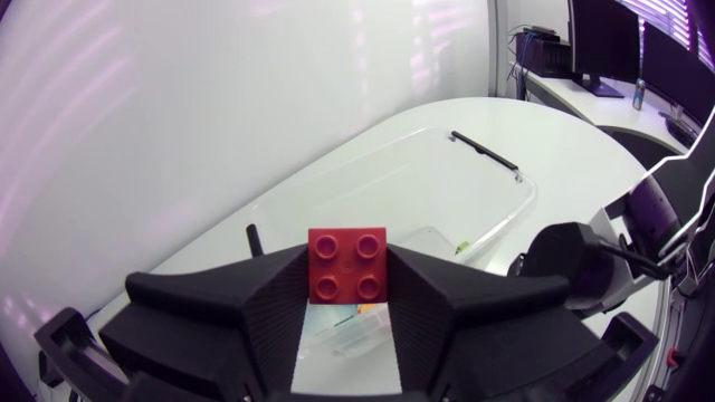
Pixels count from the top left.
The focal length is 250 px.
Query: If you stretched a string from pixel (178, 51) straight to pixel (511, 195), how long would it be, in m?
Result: About 0.579 meters
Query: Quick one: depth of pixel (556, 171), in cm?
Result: About 44.5 centimeters
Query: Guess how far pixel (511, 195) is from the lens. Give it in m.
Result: About 0.246 meters
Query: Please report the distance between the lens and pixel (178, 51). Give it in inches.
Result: About 13.9 inches
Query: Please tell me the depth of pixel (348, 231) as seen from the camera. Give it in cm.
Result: About 9.9 centimeters
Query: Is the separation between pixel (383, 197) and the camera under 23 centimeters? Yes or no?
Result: No
